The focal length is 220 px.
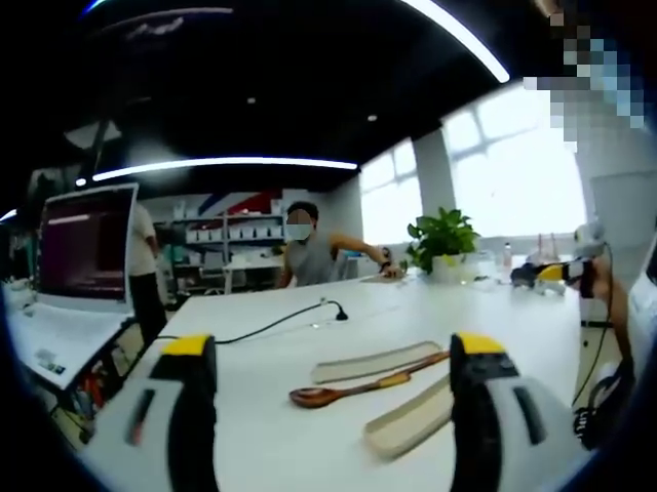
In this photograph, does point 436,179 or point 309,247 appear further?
point 436,179

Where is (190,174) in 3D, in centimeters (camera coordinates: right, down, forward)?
(-328.4, -157.1, 389.6)

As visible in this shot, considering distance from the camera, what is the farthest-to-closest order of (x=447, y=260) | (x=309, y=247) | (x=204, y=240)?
1. (x=204, y=240)
2. (x=309, y=247)
3. (x=447, y=260)

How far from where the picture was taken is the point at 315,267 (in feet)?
4.632

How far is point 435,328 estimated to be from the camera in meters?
0.441

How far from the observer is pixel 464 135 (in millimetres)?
2167

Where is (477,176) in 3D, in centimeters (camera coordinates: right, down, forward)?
(175.2, -82.0, 211.0)

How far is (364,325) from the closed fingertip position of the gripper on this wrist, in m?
0.443

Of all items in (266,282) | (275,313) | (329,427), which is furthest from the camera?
(266,282)

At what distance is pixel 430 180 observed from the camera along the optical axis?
9.125 feet

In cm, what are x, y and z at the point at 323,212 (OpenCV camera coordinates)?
(-28.8, -82.1, 564.3)

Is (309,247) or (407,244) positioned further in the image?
(407,244)

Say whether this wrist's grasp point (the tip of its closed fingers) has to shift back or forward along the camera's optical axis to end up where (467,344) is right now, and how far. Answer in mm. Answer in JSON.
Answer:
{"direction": "back", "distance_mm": 43}

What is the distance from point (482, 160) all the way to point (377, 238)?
2.448 m

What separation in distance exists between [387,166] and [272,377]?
3.900 metres

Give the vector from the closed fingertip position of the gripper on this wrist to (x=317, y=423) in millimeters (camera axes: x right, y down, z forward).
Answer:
(-18, 166, 65)

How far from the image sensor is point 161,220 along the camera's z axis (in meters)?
3.669

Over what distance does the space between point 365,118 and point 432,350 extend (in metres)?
3.190

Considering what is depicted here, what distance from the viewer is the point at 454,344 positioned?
91mm

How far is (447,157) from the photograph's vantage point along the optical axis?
2.469 metres

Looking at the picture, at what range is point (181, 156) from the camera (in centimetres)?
275.1

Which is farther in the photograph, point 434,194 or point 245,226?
point 245,226

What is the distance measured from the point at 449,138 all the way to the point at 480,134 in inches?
20.57

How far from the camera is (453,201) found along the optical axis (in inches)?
97.64

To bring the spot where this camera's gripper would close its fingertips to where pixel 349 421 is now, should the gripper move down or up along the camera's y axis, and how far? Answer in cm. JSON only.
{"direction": "down", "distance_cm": 16.3}

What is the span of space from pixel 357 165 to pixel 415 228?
3601 millimetres

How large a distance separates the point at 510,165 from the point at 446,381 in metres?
2.549
